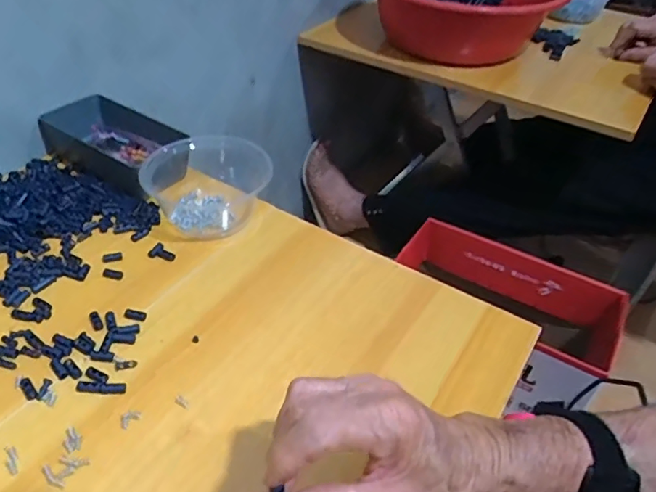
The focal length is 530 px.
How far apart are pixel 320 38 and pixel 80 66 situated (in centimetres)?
50.6

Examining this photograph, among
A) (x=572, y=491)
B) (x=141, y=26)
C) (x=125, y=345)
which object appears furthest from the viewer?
(x=141, y=26)

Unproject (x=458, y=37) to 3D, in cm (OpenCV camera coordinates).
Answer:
(21.3, -34.4, 90.5)

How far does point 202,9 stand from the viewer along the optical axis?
31.39 inches

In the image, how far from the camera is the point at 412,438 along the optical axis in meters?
0.28

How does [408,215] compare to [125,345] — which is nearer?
[125,345]

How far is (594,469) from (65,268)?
458 millimetres

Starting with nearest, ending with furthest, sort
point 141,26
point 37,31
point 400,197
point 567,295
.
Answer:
1. point 37,31
2. point 141,26
3. point 567,295
4. point 400,197

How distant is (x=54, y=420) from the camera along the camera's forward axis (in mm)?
381

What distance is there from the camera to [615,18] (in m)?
1.17

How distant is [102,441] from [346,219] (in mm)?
1008

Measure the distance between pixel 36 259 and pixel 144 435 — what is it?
23.5 centimetres

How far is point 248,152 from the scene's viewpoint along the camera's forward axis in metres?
0.59

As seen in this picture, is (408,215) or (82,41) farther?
(408,215)

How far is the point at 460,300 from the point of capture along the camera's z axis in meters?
0.52

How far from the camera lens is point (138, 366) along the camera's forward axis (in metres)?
0.42

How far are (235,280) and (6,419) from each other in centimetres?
22.0

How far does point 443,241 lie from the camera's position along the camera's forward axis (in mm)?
1093

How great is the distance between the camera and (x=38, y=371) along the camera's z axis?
16.09 inches

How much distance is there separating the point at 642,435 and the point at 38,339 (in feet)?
1.47

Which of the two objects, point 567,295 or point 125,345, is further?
point 567,295

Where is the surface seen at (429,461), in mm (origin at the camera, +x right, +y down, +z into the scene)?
(53, 113, 284)

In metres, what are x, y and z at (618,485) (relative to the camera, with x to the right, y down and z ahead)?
(0.167, 0.139, 0.324)
